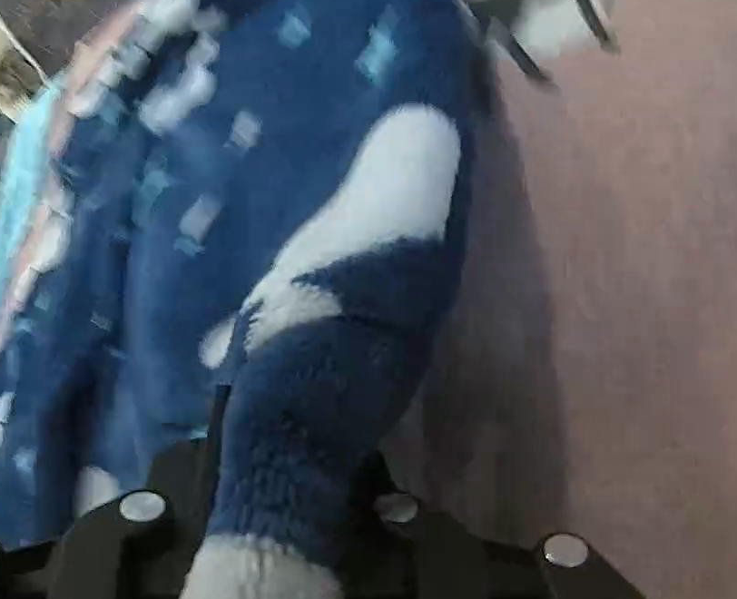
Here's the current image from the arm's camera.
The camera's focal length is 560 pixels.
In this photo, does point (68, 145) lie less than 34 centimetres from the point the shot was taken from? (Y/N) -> N
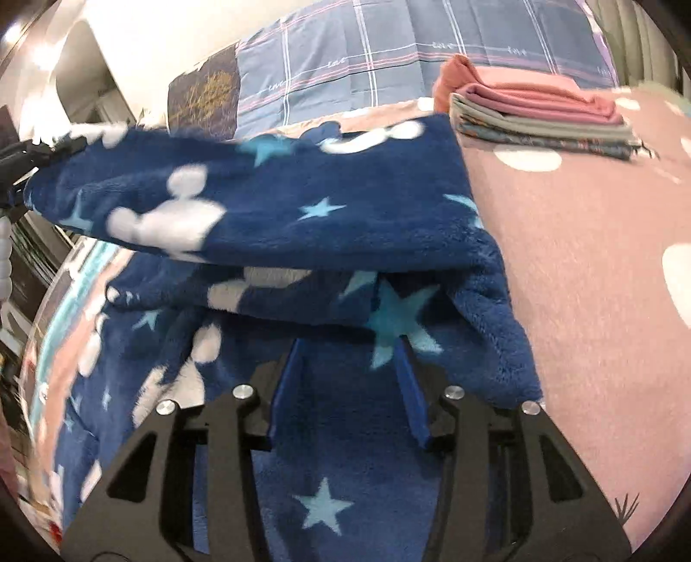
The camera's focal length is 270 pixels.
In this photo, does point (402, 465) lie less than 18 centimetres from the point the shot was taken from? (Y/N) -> Y
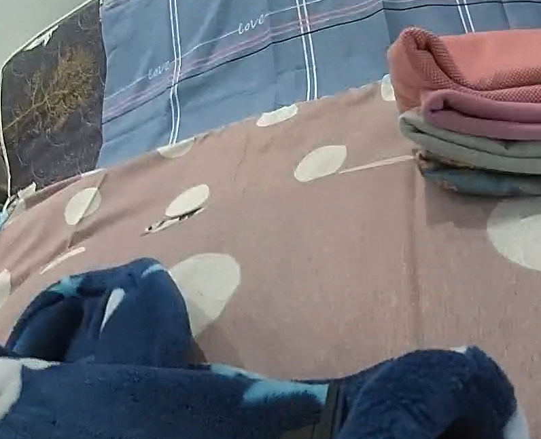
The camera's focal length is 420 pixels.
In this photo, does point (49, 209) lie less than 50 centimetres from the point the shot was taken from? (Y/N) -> N
